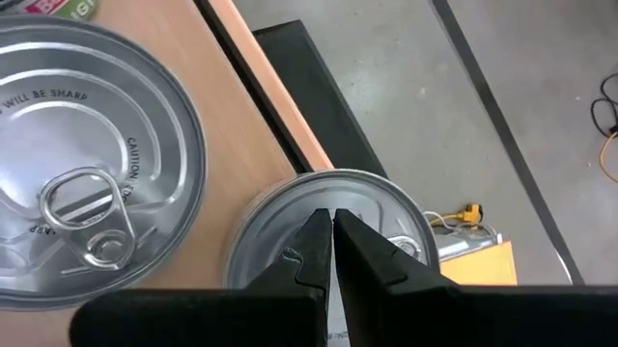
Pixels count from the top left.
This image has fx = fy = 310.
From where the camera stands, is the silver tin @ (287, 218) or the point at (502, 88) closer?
silver tin @ (287, 218)
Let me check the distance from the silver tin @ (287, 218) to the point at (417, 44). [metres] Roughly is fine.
1.2
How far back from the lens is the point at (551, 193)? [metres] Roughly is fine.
1.3
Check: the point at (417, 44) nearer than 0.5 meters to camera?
Nope.
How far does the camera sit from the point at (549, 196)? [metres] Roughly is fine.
1.3
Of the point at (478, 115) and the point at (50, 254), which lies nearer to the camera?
point at (50, 254)
